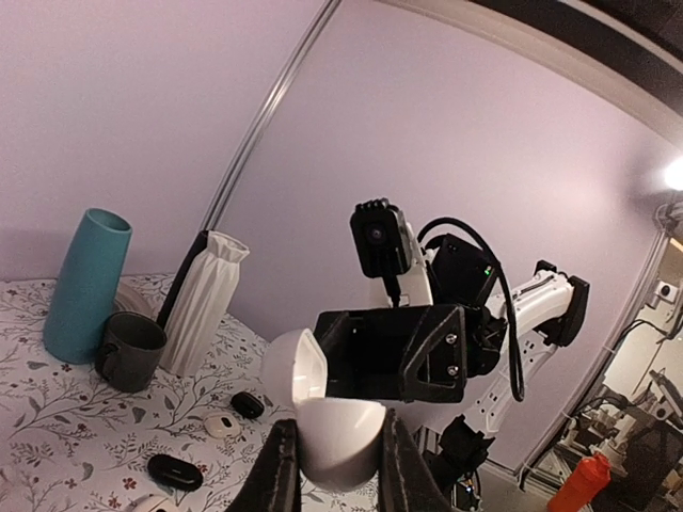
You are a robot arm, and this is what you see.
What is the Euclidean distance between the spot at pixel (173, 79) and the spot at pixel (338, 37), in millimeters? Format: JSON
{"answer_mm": 484}
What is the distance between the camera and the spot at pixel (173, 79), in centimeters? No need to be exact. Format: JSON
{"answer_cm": 61}
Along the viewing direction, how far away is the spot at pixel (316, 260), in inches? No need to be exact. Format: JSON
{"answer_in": 34}
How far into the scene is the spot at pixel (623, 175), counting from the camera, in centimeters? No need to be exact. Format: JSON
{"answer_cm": 66}
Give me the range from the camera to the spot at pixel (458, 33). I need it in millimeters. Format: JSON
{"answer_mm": 783}
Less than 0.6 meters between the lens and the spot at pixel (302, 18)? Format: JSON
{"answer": false}
